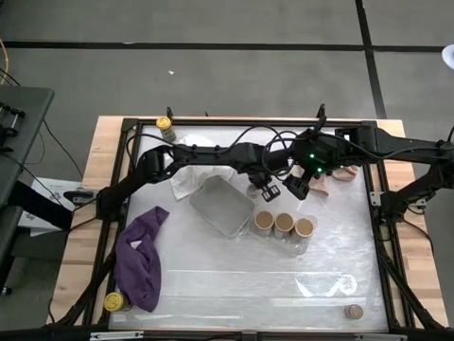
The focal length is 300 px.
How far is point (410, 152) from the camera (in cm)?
61.0
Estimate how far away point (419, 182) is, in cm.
78.7
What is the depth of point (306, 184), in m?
0.73
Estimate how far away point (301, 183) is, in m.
0.72
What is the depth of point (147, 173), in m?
0.75
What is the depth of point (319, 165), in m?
0.70
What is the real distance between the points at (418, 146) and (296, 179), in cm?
26.3
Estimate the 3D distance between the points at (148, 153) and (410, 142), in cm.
61.1
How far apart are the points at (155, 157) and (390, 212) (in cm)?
69.4
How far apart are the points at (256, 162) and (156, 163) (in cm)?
25.9
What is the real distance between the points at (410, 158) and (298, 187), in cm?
24.4
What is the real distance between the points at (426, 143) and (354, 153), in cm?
15.5
